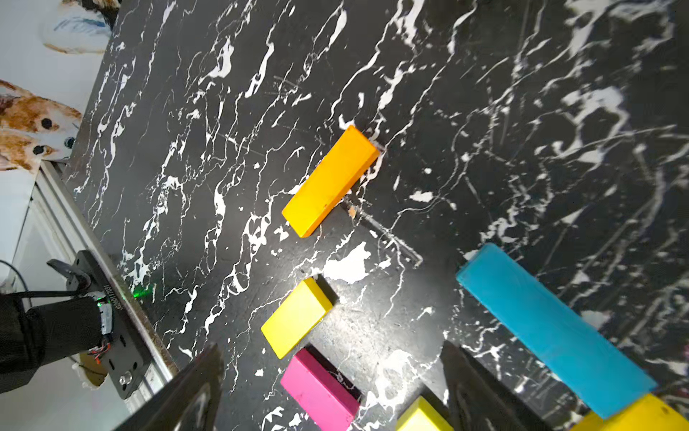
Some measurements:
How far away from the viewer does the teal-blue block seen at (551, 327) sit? I'd say 5.1 inches.
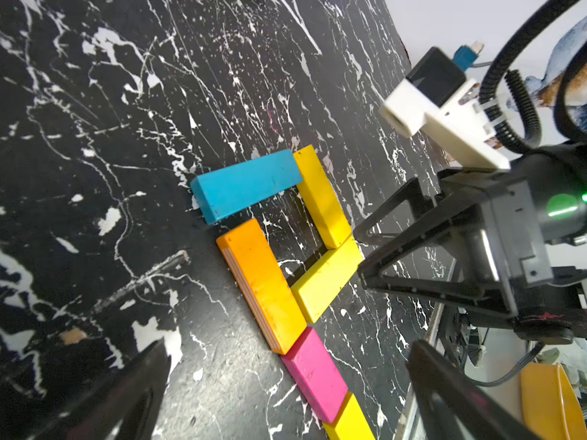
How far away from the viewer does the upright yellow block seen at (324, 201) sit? I'd say 8.7 inches.
